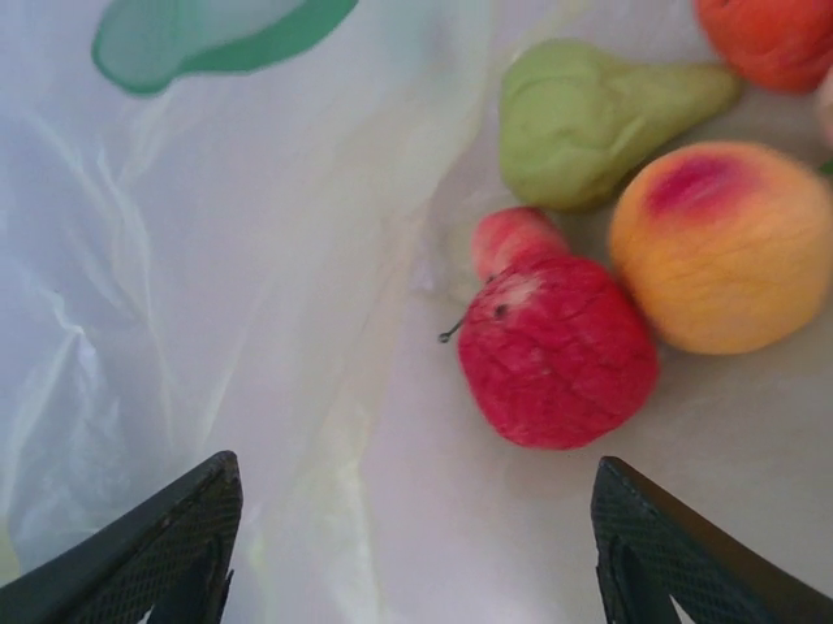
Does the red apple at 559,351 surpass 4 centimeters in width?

Yes.

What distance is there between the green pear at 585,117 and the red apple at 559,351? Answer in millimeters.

85

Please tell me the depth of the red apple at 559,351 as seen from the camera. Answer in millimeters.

162

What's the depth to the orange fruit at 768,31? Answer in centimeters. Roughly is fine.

16

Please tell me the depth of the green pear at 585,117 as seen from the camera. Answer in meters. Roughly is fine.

0.18

